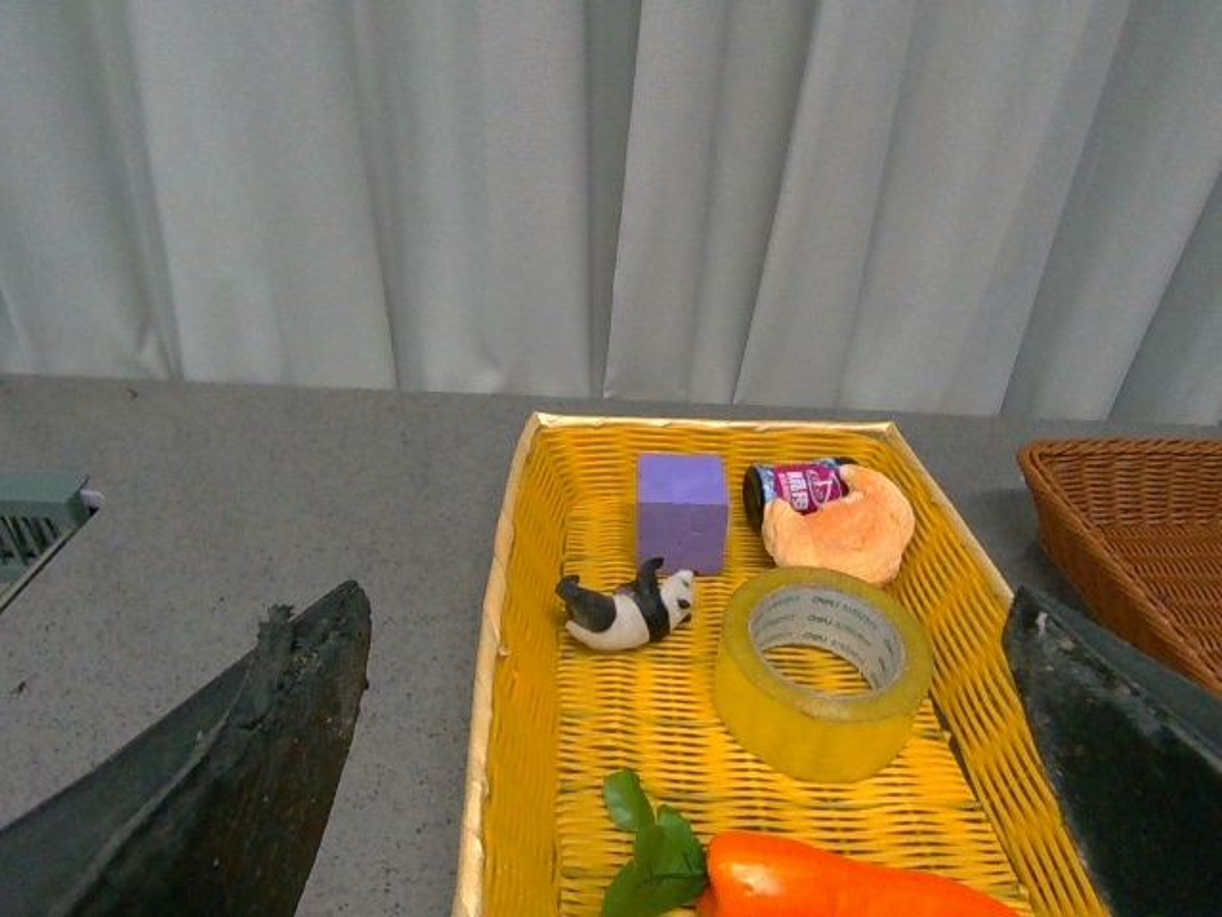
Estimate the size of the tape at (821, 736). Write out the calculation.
Actual span ≈ 10.2 cm
Opposite edges: (719, 658), (926, 692)
Apparent span = sqrt((926 - 719)^2 + (692 - 658)^2) = 210 px
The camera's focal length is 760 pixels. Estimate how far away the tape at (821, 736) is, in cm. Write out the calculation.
Depth = focal length * actual span / apparent span = 760 * 10.2 / 210 = 36.9 cm
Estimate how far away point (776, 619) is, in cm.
43.9
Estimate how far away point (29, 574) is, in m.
0.490
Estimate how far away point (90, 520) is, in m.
0.538
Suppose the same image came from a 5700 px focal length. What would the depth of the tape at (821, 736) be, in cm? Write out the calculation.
Depth = focal length * actual span / apparent span = 5700 * 10.2 / 210 = 276.9 cm
